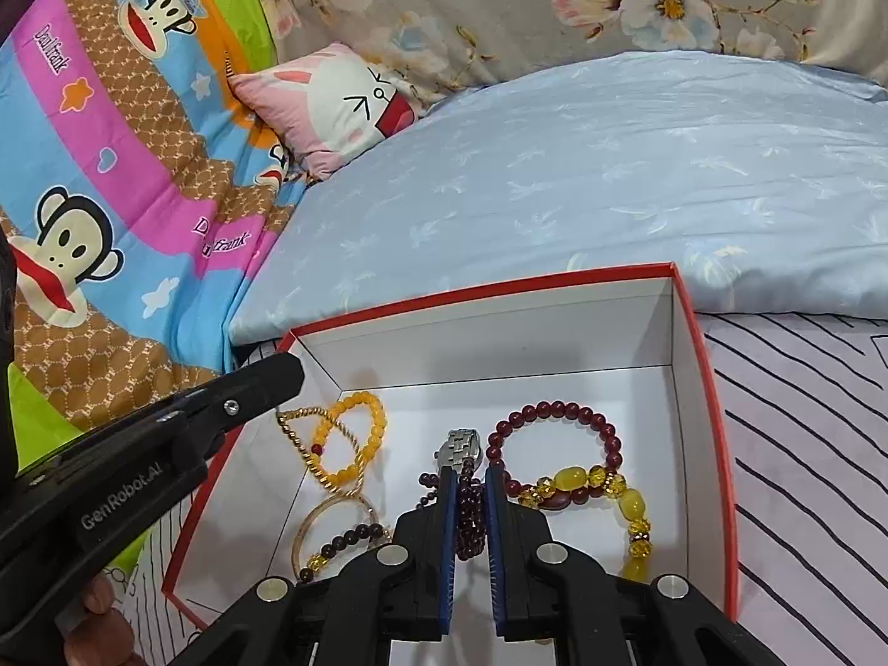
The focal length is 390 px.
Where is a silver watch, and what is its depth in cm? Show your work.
Location: (461, 448)
Opposite edges: (434, 455), (480, 447)
Span in the image = √((480 − 434)² + (455 − 447)²) = 47 px
True span ≈ 2.5 cm
Depth = focal length × true span ÷ span in the image = 390 × 2.5 ÷ 47 = 20.7 cm
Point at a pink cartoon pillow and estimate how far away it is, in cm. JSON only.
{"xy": [338, 105], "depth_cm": 63.7}
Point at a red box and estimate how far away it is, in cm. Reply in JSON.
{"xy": [687, 312], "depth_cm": 13.1}
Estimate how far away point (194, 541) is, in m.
0.154
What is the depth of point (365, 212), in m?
0.414
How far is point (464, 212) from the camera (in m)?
0.318
